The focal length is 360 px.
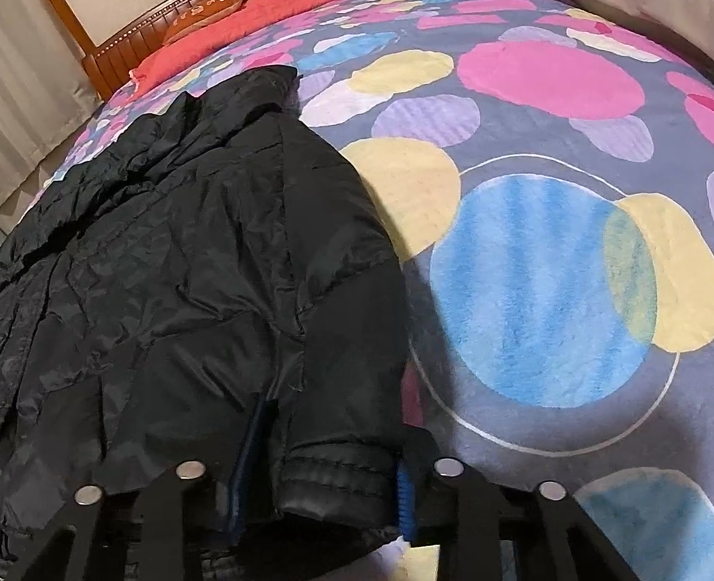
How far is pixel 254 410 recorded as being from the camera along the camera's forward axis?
93mm

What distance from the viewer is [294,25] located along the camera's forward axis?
2.486ft

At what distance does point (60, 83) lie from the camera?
1.135 m

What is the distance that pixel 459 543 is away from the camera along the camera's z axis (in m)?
0.052

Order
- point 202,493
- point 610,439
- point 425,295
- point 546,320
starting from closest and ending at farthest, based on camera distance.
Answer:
point 202,493
point 610,439
point 546,320
point 425,295

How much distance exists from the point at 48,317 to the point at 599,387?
31.9cm

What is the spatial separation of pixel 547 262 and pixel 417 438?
92 millimetres

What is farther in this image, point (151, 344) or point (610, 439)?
point (151, 344)

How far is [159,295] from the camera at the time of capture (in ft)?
0.515

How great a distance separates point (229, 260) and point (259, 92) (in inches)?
8.48

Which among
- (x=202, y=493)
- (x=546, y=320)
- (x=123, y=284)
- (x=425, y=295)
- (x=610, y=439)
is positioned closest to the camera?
(x=202, y=493)

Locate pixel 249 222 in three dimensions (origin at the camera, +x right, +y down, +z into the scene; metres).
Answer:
(-0.049, -0.032, 0.156)

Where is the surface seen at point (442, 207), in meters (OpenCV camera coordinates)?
(0.042, -0.040, 0.164)

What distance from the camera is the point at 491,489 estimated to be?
0.067 m

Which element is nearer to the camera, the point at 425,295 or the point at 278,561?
the point at 278,561

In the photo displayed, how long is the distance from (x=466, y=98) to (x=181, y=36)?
1.438 meters

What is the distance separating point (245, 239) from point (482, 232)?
0.105 meters

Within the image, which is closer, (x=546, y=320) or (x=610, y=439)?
(x=610, y=439)

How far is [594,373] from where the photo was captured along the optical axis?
0.339 ft

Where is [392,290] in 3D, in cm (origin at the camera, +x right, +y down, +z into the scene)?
(1.1, 0.0, 11.6)

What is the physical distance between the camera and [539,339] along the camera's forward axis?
117 millimetres

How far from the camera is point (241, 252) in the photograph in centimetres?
14.6

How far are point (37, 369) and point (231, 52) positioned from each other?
3.140 feet
